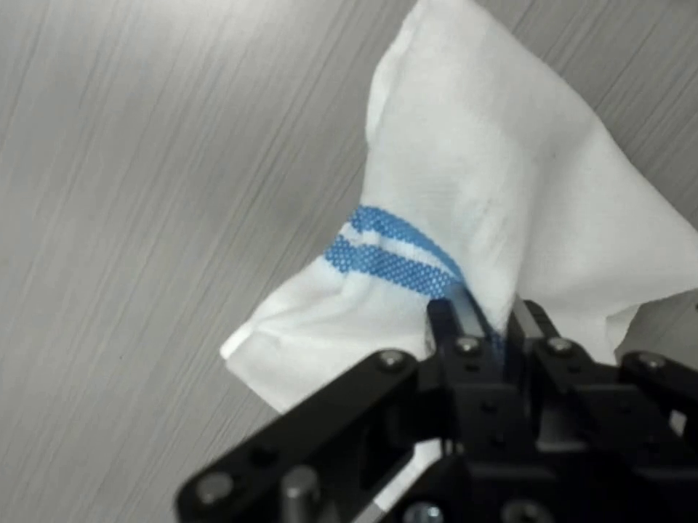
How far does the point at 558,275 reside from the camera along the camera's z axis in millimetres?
161

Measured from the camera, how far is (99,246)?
249 mm

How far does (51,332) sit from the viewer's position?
10.58 inches

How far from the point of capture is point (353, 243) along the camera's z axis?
6.48 inches

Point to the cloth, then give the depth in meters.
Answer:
(454,146), 0.146 meters

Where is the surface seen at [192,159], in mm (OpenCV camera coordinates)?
(-65, -43, 228)

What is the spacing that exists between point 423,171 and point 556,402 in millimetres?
71

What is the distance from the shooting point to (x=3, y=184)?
24.5 cm

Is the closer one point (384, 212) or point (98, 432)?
point (384, 212)

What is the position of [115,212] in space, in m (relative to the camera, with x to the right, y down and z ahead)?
(-0.102, -0.022, 0.242)

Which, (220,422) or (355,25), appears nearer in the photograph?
(355,25)

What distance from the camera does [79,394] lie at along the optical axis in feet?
0.92

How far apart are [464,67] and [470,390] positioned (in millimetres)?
89

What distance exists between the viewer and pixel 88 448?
0.29 meters

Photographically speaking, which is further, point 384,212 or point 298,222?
point 298,222

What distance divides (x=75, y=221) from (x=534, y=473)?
0.23m

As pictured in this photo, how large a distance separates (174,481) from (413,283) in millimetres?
209

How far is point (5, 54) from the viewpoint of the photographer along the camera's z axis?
224 mm
